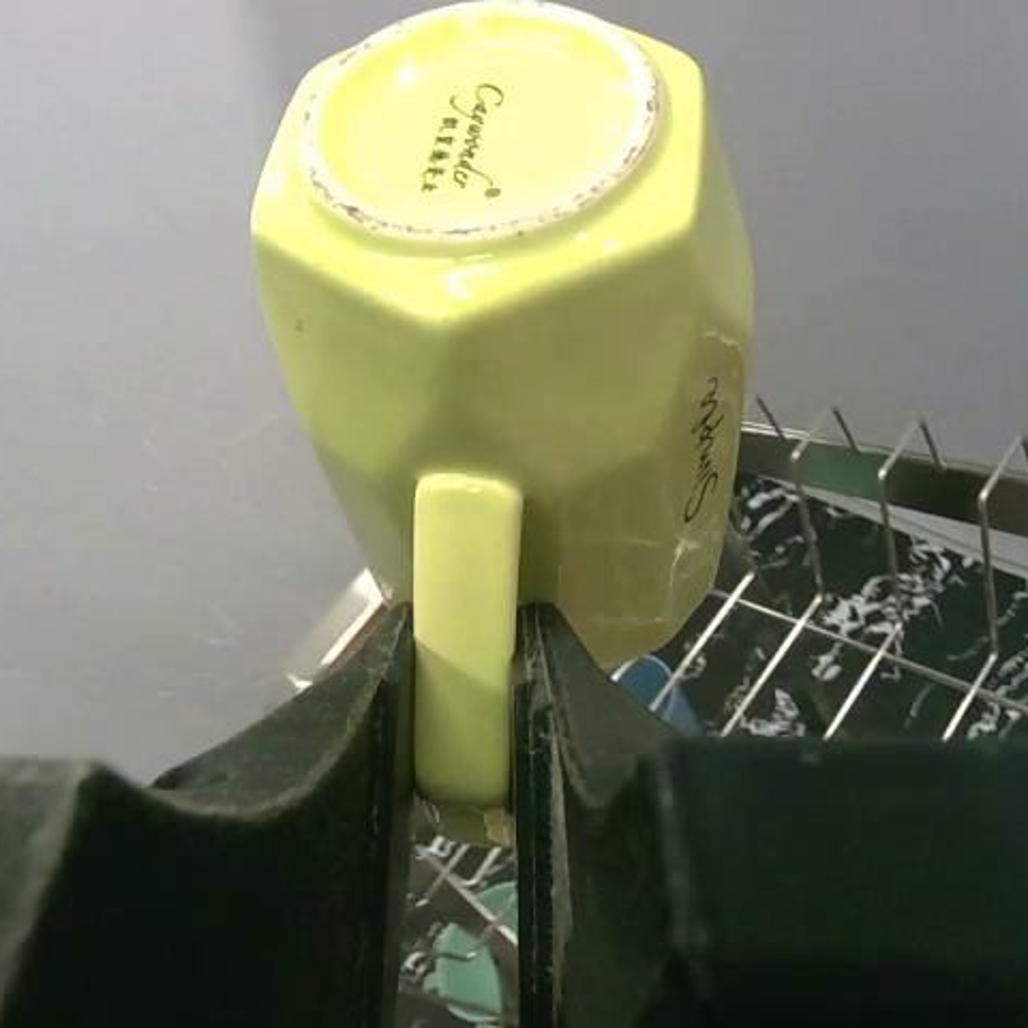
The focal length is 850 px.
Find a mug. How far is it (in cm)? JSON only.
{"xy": [502, 255], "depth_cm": 9.9}
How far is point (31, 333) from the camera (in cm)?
55.9
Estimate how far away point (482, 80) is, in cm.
11.3
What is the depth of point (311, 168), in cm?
10.5
